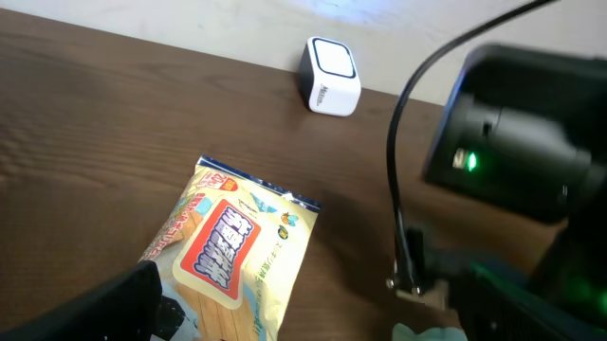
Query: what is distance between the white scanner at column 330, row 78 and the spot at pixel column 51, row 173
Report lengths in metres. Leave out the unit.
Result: 0.375
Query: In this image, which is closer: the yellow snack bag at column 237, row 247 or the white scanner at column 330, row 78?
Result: yellow snack bag
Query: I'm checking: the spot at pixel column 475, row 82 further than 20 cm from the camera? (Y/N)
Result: N
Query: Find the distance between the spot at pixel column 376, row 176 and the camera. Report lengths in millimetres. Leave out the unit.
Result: 436
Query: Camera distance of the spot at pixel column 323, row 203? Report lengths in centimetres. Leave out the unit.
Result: 36.1
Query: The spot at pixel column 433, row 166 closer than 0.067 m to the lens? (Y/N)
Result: N
